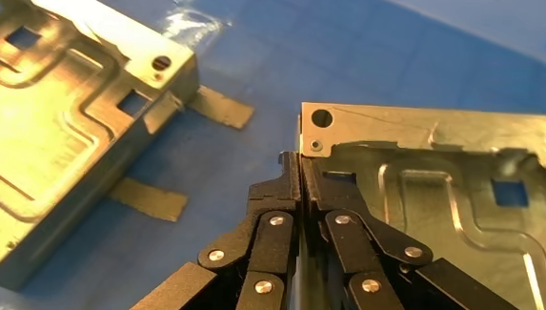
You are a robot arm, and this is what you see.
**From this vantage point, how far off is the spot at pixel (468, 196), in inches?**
6.5 inches

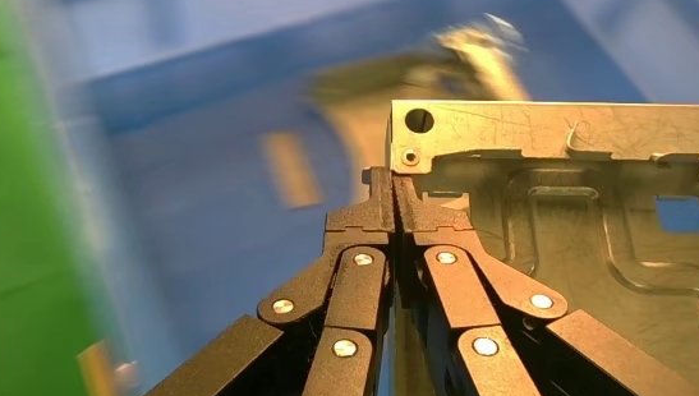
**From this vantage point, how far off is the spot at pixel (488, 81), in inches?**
12.7 inches

